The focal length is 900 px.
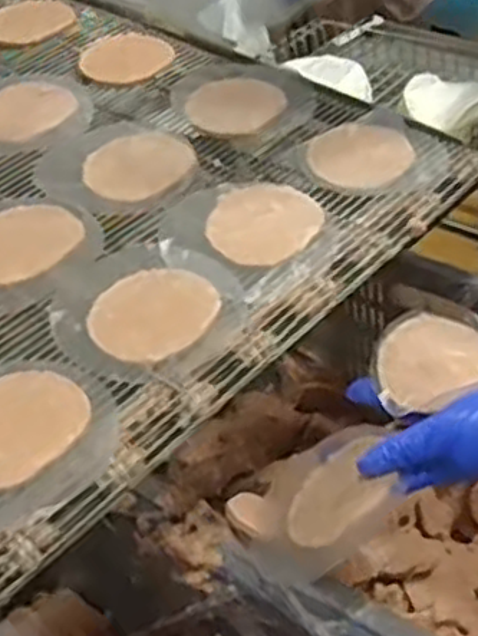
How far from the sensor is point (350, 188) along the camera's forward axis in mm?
676

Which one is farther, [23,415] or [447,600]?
[447,600]

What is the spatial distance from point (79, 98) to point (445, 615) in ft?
1.77

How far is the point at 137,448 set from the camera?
1.729 feet

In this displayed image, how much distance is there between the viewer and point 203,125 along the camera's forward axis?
746 mm

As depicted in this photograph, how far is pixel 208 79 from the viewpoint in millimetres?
799

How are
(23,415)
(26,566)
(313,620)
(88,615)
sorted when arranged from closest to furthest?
1. (26,566)
2. (23,415)
3. (313,620)
4. (88,615)

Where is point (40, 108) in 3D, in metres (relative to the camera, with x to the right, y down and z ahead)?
(-0.167, -0.178, 0.798)

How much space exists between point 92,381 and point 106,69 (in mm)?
387

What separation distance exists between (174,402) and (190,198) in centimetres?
19.0

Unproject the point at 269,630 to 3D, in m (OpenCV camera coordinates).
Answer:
(0.022, 0.227, 0.641)

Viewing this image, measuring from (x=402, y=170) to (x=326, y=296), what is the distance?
0.14 meters

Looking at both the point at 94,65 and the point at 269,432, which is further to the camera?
the point at 269,432

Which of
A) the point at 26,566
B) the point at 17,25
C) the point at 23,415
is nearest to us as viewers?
the point at 26,566

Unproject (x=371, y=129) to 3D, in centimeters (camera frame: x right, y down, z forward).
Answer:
(10.8, -15.2, 72.8)

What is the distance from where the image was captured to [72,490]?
0.51 meters

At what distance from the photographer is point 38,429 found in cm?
52.5

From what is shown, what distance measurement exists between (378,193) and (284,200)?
7.3 centimetres

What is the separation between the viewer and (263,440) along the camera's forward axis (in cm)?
98.8

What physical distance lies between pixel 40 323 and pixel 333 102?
0.34 meters

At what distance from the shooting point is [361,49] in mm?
1472

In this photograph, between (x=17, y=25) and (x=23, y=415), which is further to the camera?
(x=17, y=25)

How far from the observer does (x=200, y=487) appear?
92.2cm
